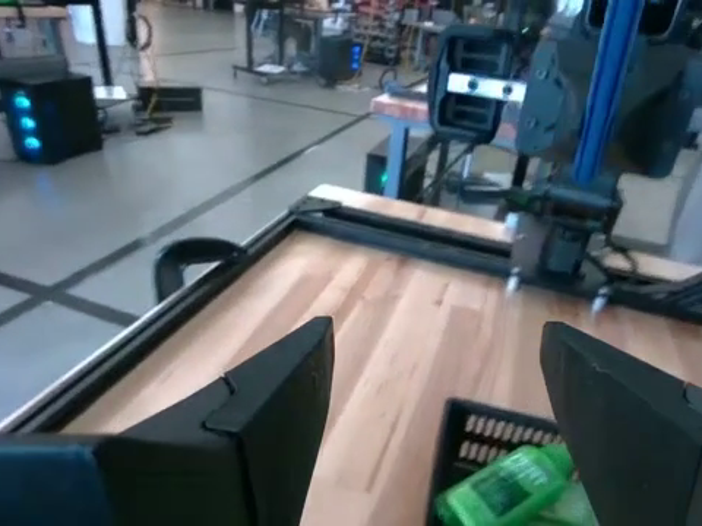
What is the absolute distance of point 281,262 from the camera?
23.92 inches

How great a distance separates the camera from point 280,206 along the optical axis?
293.6 centimetres

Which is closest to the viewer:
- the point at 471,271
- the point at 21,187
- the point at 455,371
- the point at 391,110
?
the point at 455,371

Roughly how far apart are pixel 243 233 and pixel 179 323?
2.167 m

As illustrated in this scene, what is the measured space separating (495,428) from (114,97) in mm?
4326

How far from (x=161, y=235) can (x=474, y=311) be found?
2261 millimetres

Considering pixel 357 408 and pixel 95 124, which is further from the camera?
pixel 95 124

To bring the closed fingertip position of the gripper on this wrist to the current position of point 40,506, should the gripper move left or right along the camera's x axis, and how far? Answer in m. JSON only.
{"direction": "left", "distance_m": 0.044}

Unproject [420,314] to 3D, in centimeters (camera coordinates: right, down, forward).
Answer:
(7.9, 5.8, 52.8)

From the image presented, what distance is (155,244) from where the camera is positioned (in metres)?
2.422

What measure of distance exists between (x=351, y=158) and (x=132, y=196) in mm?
1618

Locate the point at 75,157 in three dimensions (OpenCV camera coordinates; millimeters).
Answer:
(-1856, -717, 3380)

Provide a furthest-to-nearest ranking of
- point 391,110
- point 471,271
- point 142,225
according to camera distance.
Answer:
point 142,225
point 391,110
point 471,271

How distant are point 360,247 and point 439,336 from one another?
0.208m

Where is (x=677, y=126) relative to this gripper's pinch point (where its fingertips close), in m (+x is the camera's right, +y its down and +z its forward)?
(0.132, -0.084, 0.099)

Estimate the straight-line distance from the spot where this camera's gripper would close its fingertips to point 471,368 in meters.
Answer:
0.369

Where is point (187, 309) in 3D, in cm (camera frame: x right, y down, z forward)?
(-16.2, 4.6, 49.2)

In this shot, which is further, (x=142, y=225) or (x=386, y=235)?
(x=142, y=225)

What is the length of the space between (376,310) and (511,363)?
0.156m

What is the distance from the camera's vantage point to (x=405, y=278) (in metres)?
0.597

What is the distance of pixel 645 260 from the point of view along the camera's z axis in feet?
2.157

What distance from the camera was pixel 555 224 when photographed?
56.7 centimetres

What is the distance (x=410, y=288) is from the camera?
0.576 meters

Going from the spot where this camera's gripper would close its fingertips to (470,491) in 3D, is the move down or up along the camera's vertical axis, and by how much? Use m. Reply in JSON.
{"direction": "down", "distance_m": 0.119}

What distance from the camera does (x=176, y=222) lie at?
2.656 metres

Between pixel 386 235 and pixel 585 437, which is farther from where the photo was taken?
pixel 386 235

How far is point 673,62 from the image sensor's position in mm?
200
